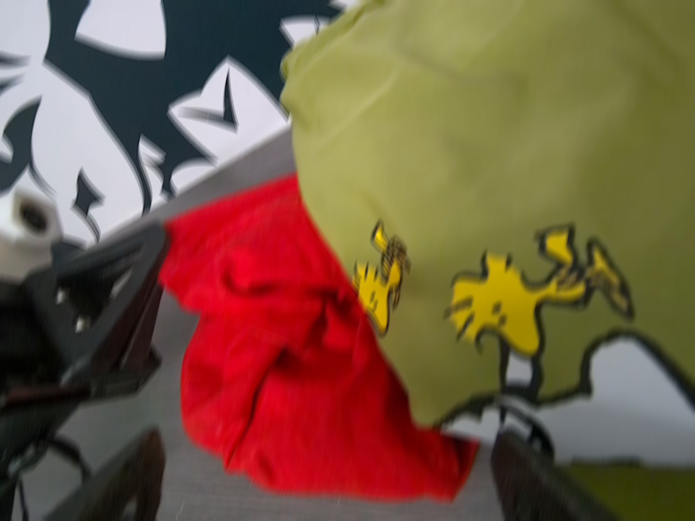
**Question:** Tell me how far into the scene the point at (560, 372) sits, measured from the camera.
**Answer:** 9.6 centimeters.

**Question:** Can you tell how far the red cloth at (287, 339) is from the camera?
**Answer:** 17.6 centimeters.

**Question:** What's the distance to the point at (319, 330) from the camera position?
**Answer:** 18.6 centimeters.

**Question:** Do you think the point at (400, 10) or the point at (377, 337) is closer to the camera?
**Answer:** The point at (377, 337).

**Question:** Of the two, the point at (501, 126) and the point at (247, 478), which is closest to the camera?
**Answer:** The point at (501, 126).

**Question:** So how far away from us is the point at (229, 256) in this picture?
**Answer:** 18.1 centimeters.

